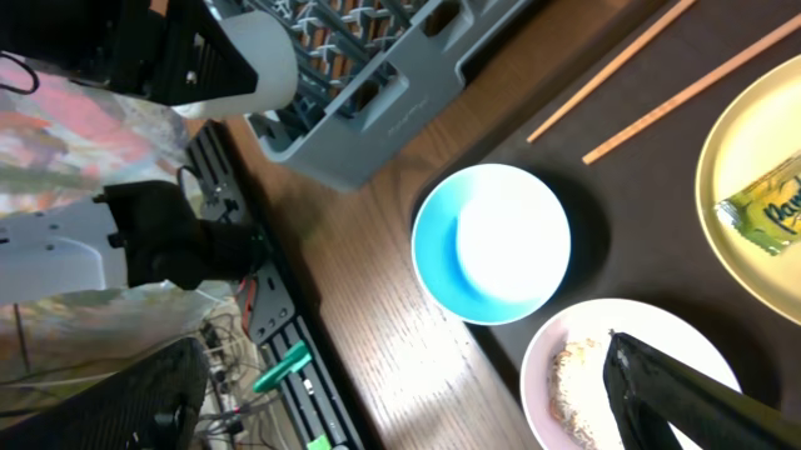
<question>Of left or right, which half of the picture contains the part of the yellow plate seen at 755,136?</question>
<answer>right</answer>
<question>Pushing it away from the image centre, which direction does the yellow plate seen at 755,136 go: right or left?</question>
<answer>right</answer>
